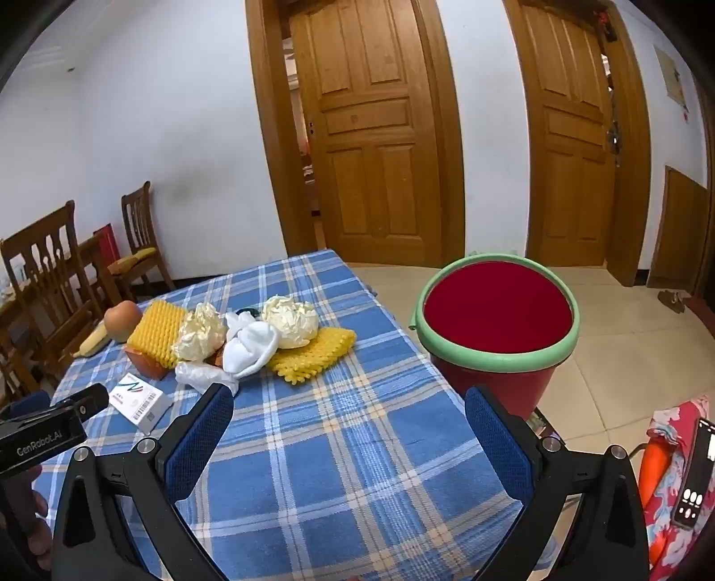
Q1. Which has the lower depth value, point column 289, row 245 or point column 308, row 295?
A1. point column 308, row 295

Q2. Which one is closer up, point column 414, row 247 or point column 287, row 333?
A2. point column 287, row 333

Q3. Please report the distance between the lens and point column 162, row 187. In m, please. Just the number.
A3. 1.42

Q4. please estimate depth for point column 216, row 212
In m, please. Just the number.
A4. 1.49

